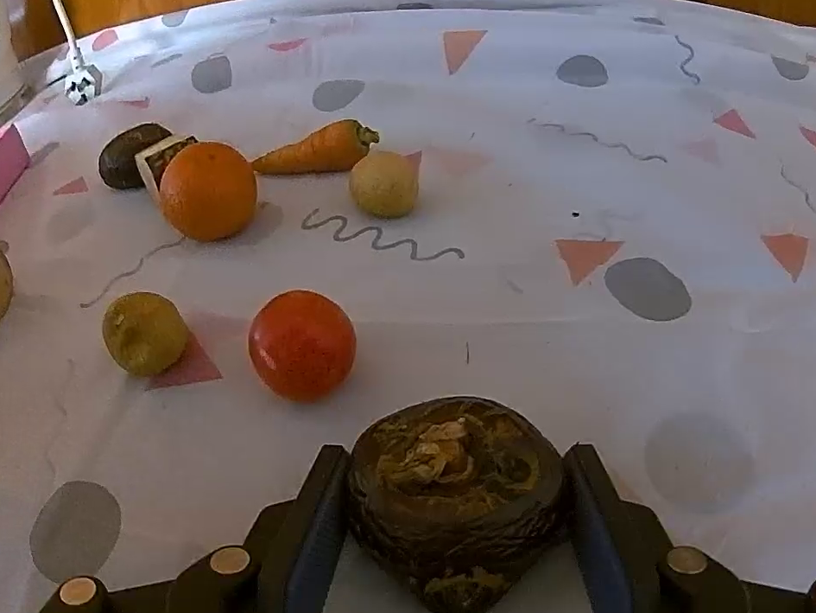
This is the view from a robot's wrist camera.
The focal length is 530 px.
<question>A shout from the camera bounces off each object. Which of the dark round fruit at 119,171 or the dark brown wrinkled fruit at 455,491 sends its echo back quicker?</question>
<answer>the dark brown wrinkled fruit</answer>
<question>Which way should the wrist shift in the image, left or right, to go from hovering above the red tomato at 301,342 to hovering above the dark round fruit at 119,171?</question>
<answer>left</answer>
<question>If a lamp at the camera lit two equally pale objects, which would get less light, the red tomato at 301,342 or the dark round fruit at 119,171?</question>
<answer>the dark round fruit</answer>
<question>To correct an aim that landed on the dark round fruit at 119,171 when the dark brown wrinkled fruit at 455,491 was the target, which way in the image should it move, right or left?</question>
<answer>right</answer>
<question>If a robot misplaced the dark brown wrinkled fruit at 455,491 onto the red tomato at 301,342's location, which direction in the image fixes it, left or right?</question>
<answer>right</answer>
